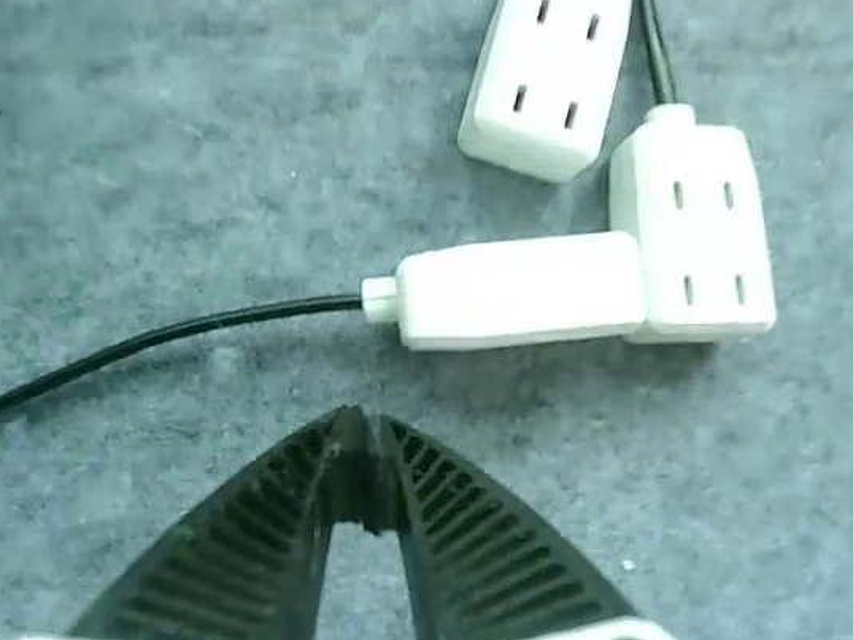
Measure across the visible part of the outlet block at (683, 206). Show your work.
Real size ≈ 5.7 cm
Opposite edges: (667, 104), (706, 340)
Size in the image = √((706 - 667)² + (340 - 104)²) = 239 px
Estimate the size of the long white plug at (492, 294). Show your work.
Real size ≈ 5.6 cm
Opposite edges: (365, 307), (638, 281)
Size in the image = √((638 - 365)² + (307 - 281)²) = 274 px
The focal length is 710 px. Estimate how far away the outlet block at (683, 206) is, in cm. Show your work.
Depth = focal length · real size / size in the image = 710 · 5.7 / 239 = 16.9 cm
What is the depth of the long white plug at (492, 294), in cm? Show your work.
Depth = focal length · real size / size in the image = 710 · 5.6 / 274 = 14.5 cm
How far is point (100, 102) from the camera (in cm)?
16.3
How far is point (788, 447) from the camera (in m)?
0.173
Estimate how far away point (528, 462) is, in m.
0.164
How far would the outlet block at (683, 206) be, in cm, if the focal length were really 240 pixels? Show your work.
Depth = focal length · real size / size in the image = 240 · 5.7 / 239 = 5.7 cm
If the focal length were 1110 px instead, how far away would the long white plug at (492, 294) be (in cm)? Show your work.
Depth = focal length · real size / size in the image = 1110 · 5.6 / 274 = 22.7 cm
